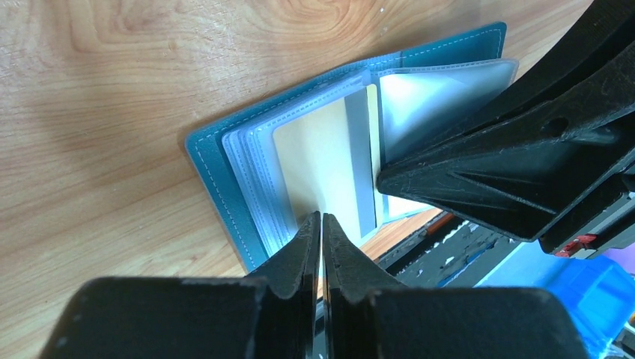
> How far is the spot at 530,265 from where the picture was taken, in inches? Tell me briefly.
The spot at 530,265 sits 18.8 in from the camera.
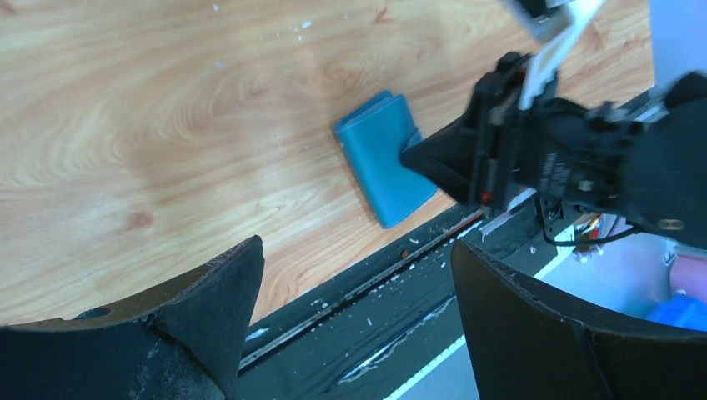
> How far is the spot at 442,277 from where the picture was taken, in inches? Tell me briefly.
The spot at 442,277 sits 15.8 in from the camera.
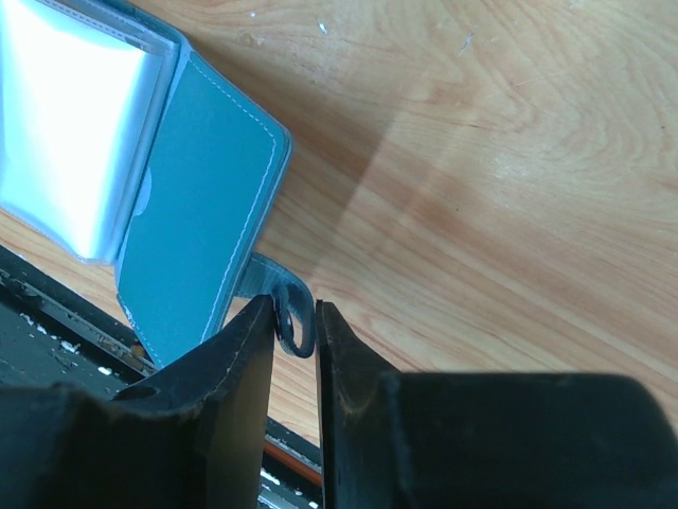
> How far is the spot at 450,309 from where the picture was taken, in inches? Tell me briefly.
The spot at 450,309 sits 6.8 in from the camera.
